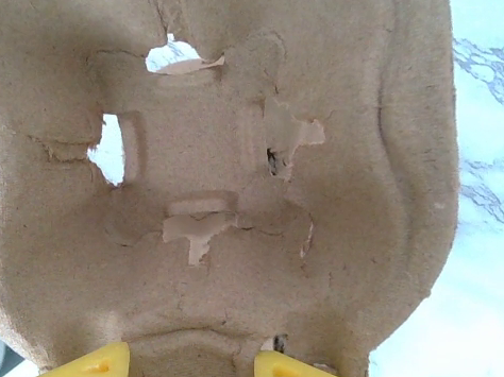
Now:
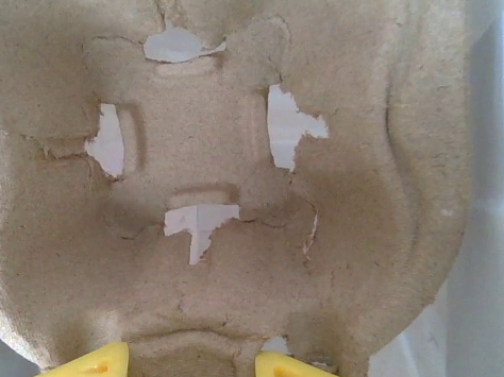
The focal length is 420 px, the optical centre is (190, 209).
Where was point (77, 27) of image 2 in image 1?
moved
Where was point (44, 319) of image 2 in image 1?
moved
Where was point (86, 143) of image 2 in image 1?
moved
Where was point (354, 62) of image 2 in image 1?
moved
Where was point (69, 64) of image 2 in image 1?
moved
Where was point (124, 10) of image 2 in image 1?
moved
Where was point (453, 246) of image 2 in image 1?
moved
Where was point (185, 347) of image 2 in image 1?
moved
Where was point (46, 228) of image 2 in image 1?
moved
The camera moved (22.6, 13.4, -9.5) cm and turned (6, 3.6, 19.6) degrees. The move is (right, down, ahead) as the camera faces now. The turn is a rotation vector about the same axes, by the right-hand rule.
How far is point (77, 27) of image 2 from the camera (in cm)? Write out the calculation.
Same point in image 1: it moved, so can't triangulate
Depth by eye ≈ 10.0 cm
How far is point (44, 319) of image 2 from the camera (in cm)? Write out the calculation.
Same point in image 1: it moved, so can't triangulate
Depth by eye ≈ 9.5 cm
